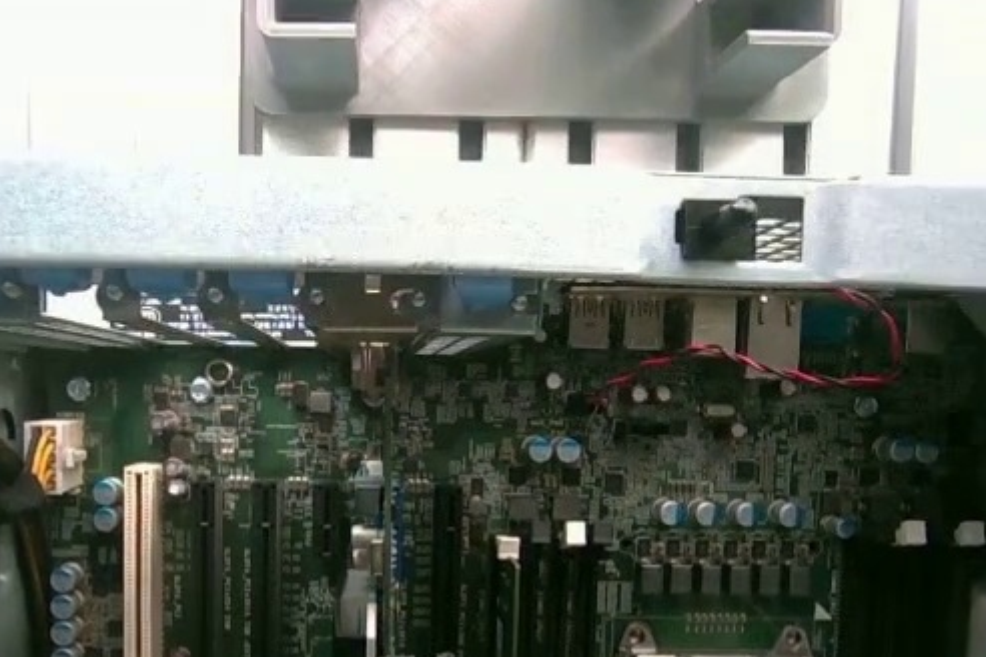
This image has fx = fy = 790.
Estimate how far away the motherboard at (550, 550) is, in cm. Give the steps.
Physical size: about 27.6 cm
Edge pixels: (50, 542), (843, 555)
Size in the image = sqrt((843 - 50)^2 + (555 - 542)^2) = 793 px
Distance from the camera = focal length * physical size / size in the image = 790 * 27.6 / 793 = 27.5 cm
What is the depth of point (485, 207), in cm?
11.8
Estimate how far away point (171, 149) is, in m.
0.280
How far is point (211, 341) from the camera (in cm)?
24.8
